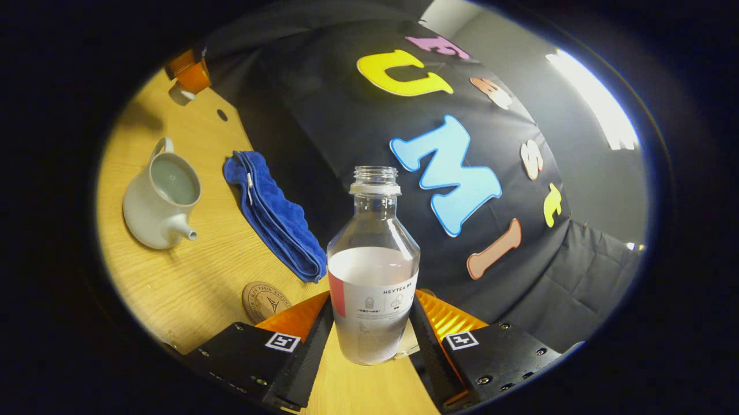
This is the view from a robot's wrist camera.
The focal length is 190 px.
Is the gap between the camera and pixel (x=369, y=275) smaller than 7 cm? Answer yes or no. No.
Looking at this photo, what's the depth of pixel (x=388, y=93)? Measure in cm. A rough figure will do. 49 cm from the camera.
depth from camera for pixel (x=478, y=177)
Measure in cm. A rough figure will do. The depth is 53 cm.
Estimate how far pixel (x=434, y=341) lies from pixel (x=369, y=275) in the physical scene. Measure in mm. The distance is about 55 mm.
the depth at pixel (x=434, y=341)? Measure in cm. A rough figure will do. It's about 7 cm away.
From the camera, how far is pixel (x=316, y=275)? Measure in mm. 277 mm.
